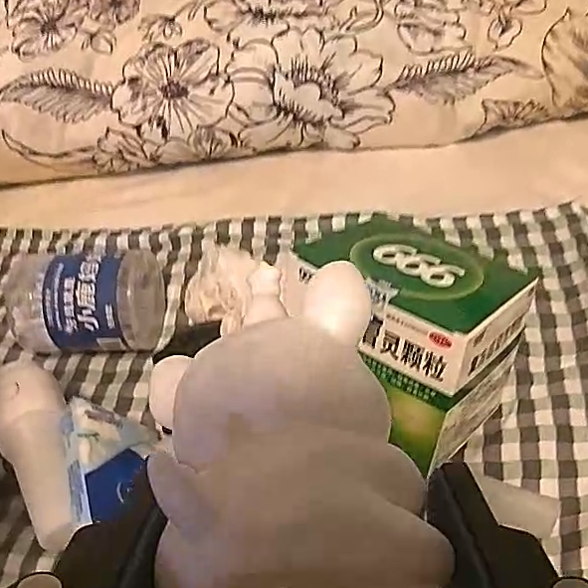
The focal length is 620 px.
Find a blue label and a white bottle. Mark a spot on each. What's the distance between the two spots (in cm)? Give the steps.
Blue label: at (85, 304), depth ≈ 34.0 cm
White bottle: at (35, 444), depth ≈ 27.6 cm
Difference in the image plane ≈ 6.9 cm
Depth difference = 34.0 - 27.6 = 6.4 cm
Straight-line distance = √(difference in the image plane² + depth difference²) = √(6.9² + 6.4²) = 9.4 cm
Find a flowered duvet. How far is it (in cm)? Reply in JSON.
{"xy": [259, 26], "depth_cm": 48.2}
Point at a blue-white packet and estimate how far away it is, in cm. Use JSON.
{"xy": [109, 474], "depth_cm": 26.1}
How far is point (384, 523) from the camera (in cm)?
9.3
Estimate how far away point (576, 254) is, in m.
0.370
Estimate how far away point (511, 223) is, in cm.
40.2
